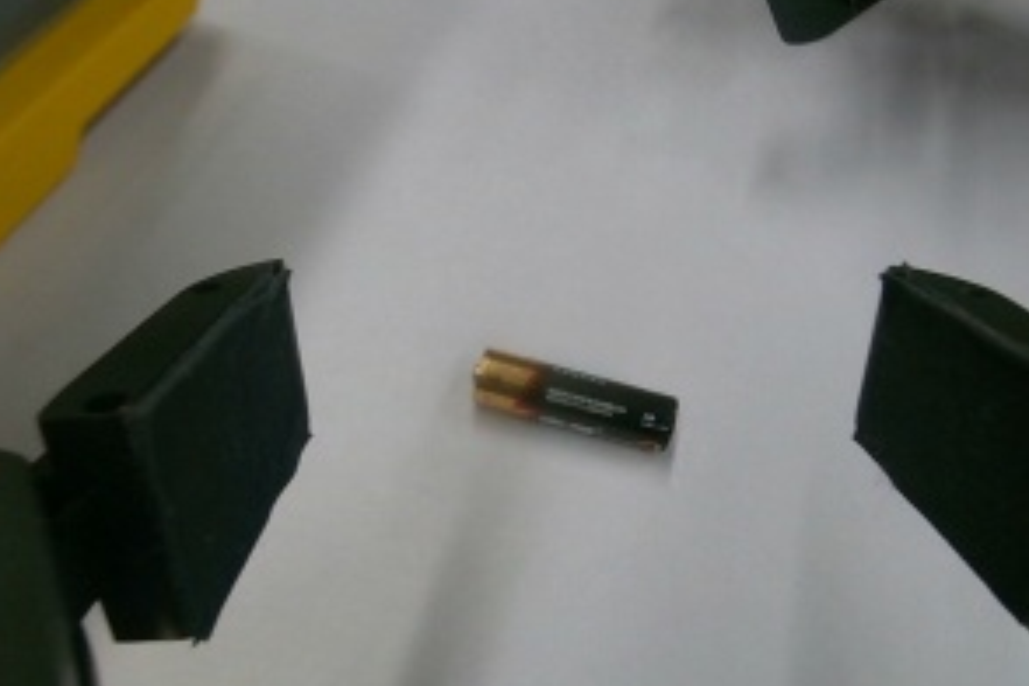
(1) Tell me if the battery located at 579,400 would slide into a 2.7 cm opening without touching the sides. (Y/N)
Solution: Y
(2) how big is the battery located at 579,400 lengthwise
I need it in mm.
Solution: 49 mm
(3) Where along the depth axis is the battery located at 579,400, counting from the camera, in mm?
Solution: 179 mm
